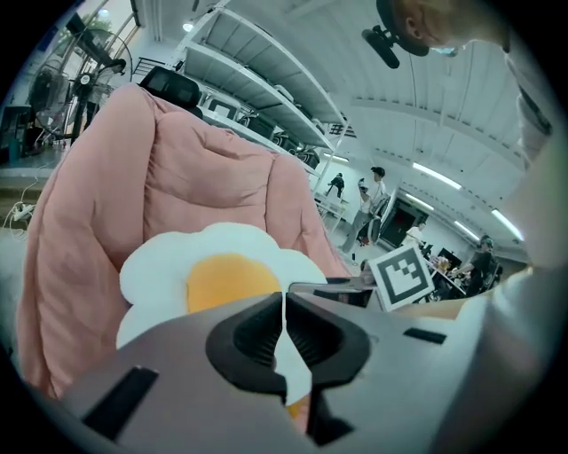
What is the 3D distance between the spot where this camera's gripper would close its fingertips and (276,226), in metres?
0.35

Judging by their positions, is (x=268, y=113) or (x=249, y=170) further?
(x=268, y=113)

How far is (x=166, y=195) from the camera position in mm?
246

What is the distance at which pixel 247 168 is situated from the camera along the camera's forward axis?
1.248 feet

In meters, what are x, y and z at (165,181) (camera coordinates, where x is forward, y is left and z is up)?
(0.236, 0.264, 0.103)

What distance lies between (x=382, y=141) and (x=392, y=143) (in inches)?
11.54

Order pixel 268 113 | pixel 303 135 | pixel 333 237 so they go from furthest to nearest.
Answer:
pixel 333 237, pixel 303 135, pixel 268 113

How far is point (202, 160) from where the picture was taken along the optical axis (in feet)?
0.93

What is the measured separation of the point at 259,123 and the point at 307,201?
3.817 ft

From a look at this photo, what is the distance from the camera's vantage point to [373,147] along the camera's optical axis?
3479 mm

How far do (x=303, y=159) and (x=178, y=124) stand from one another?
5.488ft

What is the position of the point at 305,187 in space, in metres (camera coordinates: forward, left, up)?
(0.506, -0.087, 0.154)

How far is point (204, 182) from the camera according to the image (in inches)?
11.88

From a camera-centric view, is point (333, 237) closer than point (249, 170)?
No

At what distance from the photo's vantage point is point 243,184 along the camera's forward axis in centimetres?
38.5

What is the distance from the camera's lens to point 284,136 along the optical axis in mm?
1369

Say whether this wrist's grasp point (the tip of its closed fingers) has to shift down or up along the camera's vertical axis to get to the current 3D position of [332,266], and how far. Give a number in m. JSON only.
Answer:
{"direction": "down", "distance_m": 0.071}

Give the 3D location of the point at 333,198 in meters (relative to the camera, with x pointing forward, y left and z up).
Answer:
(2.565, -1.000, 0.579)

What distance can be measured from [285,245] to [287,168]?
0.963 feet

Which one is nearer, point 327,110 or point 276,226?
point 276,226

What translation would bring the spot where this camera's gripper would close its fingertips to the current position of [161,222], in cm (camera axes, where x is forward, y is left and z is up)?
(12.2, 27.3, 6.4)

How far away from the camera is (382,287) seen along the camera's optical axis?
12.4cm

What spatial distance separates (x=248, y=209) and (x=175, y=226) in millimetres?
221

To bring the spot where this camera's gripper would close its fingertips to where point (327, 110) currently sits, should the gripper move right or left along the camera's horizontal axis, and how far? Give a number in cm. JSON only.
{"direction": "right", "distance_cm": 59.2}

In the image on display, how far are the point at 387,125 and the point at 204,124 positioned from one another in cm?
382.7

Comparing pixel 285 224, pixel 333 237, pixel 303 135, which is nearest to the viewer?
pixel 285 224

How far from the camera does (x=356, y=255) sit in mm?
2854
